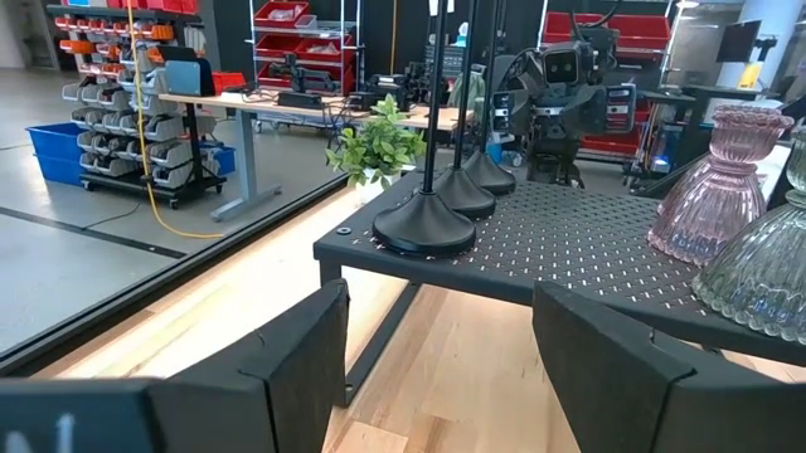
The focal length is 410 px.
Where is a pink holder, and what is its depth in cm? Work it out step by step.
Position in the image: (719, 189)
Edges: (681, 259), (771, 107)
Size in pixels = √((771 − 681)² + (259 − 107)²) = 177 px
Physical size ≈ 10.5 cm
Depth = focal length × physical size ÷ size in pixels = 410 × 10.5 ÷ 177 = 24.3 cm
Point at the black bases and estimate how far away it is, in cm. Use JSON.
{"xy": [423, 227], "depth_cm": 24.9}
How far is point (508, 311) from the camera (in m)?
0.432
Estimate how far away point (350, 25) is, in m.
4.708
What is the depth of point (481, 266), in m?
0.234
